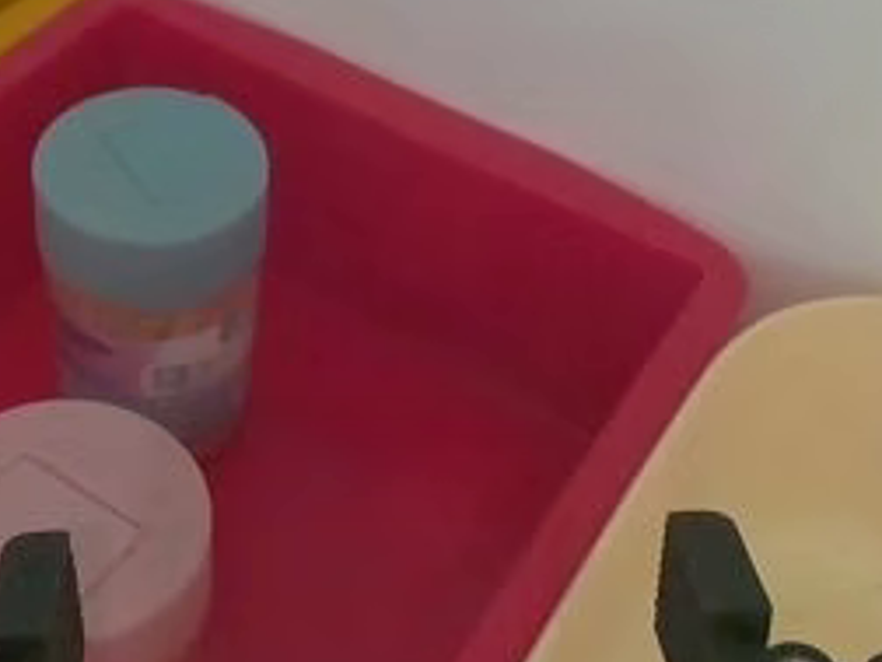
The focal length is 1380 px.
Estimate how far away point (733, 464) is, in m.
0.30
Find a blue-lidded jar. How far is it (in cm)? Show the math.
Position in the image: (148, 169)
Edge pixels: (44, 262), (257, 275)
Apparent span = √((257 − 44)² + (275 − 262)²) = 213 px
True span ≈ 4.4 cm
Depth = focal length × true span ÷ apparent span = 1380 × 4.4 ÷ 213 = 28.5 cm
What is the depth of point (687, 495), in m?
0.28
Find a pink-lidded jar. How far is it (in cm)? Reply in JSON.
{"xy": [85, 467], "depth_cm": 23.2}
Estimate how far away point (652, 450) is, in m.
0.26
